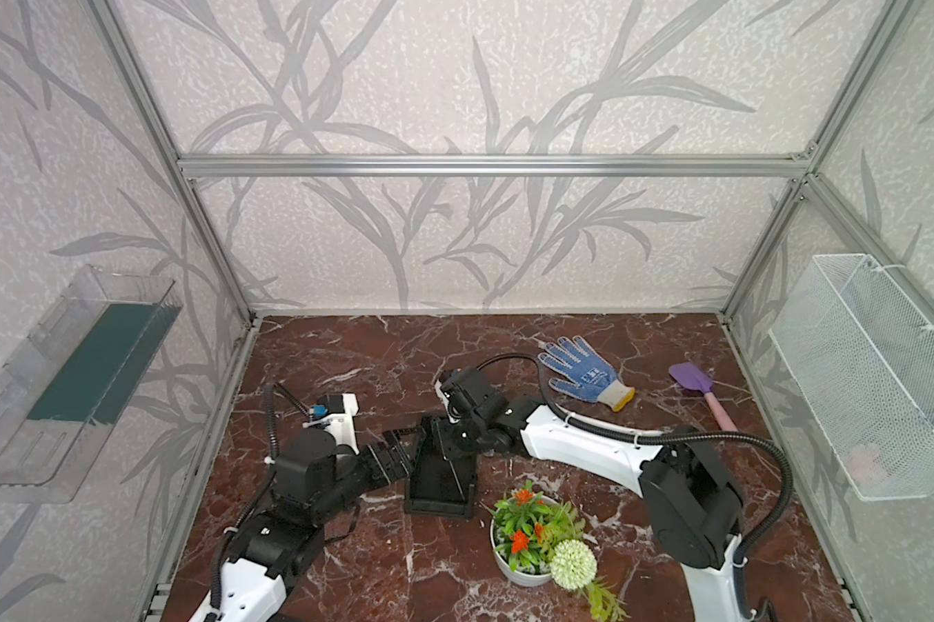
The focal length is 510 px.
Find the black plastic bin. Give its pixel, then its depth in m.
(441, 483), 0.967 m
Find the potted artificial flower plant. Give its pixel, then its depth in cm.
(535, 543), 72.4 cm
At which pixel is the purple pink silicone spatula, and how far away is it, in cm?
(688, 374), 111.2 cm
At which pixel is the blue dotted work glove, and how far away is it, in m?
(591, 378), 1.108 m
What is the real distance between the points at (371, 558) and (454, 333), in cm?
54.3
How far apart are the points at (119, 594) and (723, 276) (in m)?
1.363
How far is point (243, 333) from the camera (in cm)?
126.2
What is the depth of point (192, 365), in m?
1.062
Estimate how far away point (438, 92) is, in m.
0.884
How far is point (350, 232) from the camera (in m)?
1.105
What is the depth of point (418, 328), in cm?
121.5
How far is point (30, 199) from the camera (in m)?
0.666
